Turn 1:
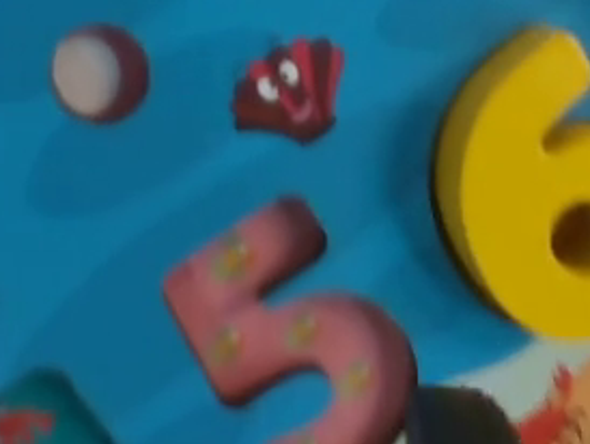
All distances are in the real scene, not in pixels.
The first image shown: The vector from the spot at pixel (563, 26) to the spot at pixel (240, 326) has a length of 57 mm.
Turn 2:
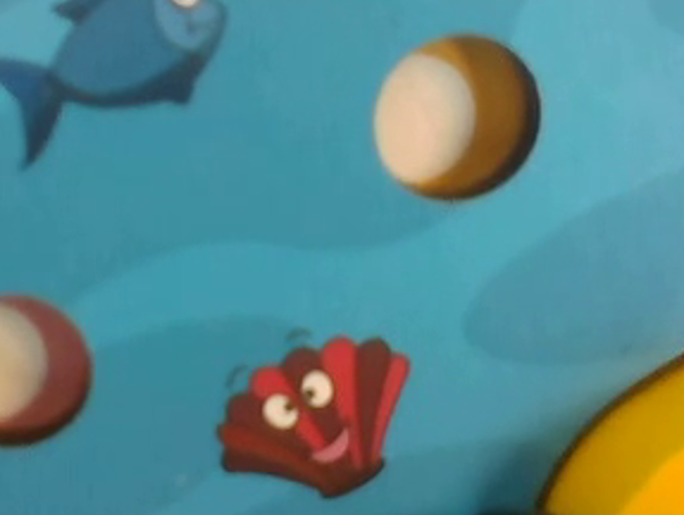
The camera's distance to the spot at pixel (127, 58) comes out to 103 mm.
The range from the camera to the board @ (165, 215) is 107 mm.
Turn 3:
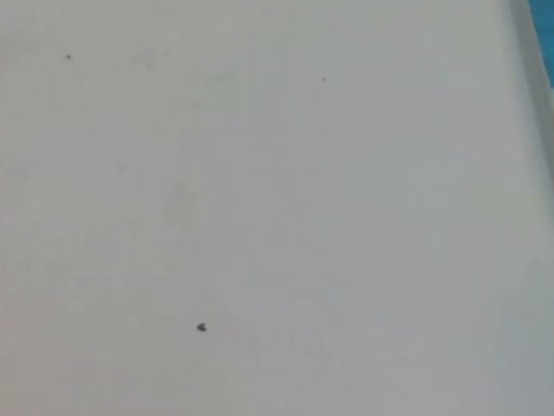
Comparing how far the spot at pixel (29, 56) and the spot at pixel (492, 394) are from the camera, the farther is the spot at pixel (29, 56).
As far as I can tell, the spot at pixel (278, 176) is 333 mm from the camera.
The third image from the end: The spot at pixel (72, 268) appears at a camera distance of 167 mm.
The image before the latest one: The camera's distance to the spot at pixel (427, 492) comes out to 116 mm.
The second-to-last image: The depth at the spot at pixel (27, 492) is 111 mm.
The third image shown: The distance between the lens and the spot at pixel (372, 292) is 291 mm.
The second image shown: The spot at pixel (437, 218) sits 110 mm from the camera.
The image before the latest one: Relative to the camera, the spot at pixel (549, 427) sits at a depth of 116 mm.
